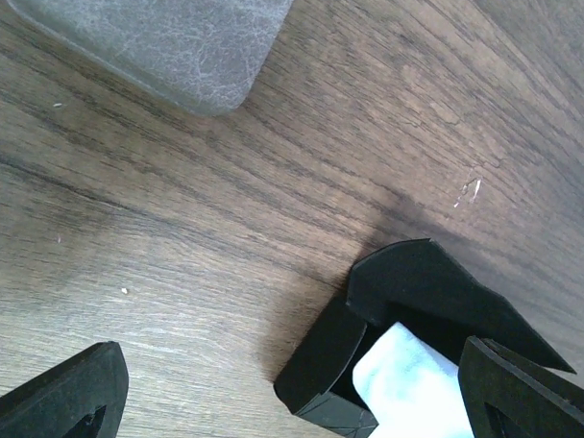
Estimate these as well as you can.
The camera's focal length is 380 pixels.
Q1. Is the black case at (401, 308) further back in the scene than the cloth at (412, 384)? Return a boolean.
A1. true

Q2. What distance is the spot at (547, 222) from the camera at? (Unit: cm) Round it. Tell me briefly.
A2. Close to 25 centimeters.

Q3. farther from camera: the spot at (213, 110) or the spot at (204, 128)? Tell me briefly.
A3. The spot at (204, 128) is deeper.

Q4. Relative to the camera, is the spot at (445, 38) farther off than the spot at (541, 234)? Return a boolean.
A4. false

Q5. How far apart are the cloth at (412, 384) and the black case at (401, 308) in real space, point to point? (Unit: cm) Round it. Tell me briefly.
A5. It comes to 4 centimeters.

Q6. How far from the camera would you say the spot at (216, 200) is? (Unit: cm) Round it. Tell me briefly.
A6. It's about 15 centimeters away.

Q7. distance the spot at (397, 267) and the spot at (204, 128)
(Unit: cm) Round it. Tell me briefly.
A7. 11 centimeters

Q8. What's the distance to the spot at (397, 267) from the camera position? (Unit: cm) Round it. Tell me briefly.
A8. Its depth is about 18 centimeters.

